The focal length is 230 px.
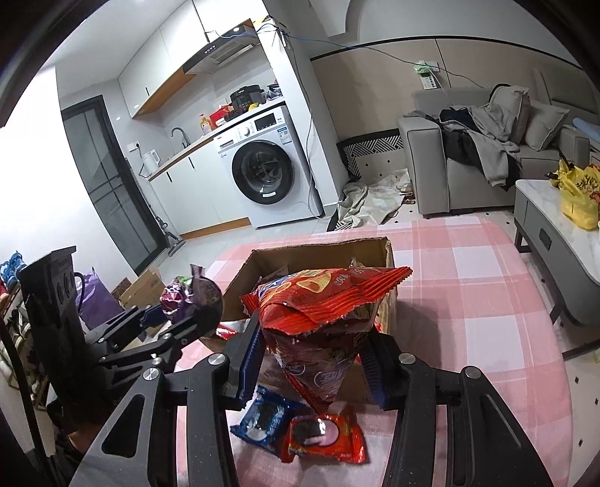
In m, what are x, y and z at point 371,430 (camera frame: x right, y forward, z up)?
(0.072, 0.211, -0.203)

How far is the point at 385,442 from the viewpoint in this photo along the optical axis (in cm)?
19.1

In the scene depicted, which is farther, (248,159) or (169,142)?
(169,142)

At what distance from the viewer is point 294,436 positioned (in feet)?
0.660

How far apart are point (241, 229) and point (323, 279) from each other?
2.419 meters

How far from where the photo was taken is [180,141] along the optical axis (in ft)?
8.005

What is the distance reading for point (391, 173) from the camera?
2100 millimetres

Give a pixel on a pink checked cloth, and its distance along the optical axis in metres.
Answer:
(469, 285), 0.321 metres

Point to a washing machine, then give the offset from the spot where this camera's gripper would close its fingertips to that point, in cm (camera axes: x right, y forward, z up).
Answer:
(263, 171), offset (-41.4, 174.4, 80.4)

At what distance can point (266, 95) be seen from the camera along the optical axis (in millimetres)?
1669

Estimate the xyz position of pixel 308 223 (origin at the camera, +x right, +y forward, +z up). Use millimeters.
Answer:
(-14, 1979, 309)

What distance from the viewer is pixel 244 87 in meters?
1.700

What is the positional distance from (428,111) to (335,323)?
7.230 ft

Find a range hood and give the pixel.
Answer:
[221, 51]

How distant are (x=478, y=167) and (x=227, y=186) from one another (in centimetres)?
213.3

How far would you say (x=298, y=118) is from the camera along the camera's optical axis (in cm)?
153.9

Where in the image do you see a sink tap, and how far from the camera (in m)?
[185,136], 2.381 m

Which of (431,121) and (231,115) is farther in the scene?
(231,115)

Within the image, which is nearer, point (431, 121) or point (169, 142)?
point (431, 121)

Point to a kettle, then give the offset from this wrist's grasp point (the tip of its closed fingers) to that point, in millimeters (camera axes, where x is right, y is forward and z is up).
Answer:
(150,159), offset (-2025, 2063, 1295)

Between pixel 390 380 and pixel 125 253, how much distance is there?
3100 mm

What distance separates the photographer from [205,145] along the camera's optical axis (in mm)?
1858
